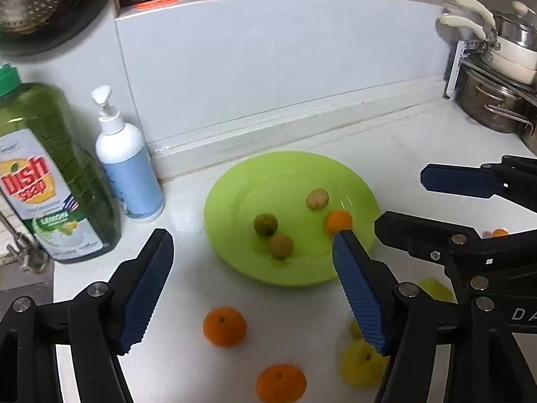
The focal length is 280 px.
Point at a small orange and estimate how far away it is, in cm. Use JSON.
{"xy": [338, 222], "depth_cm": 31.2}
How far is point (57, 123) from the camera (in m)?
0.23
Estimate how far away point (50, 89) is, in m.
0.23
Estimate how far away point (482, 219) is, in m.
0.32
